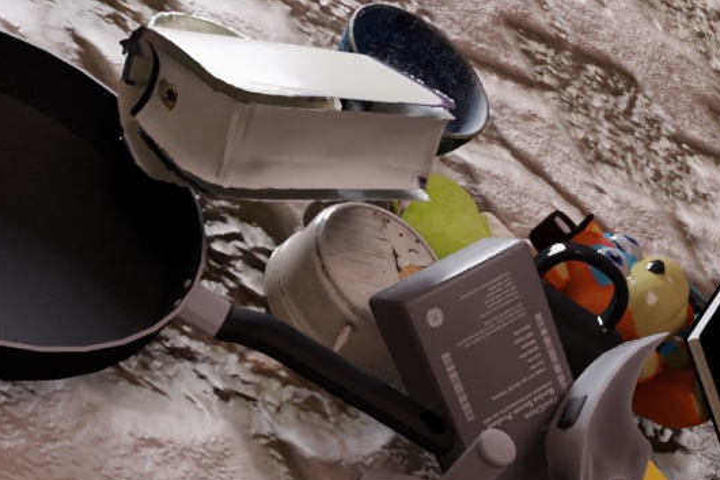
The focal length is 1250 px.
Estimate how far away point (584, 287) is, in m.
0.82
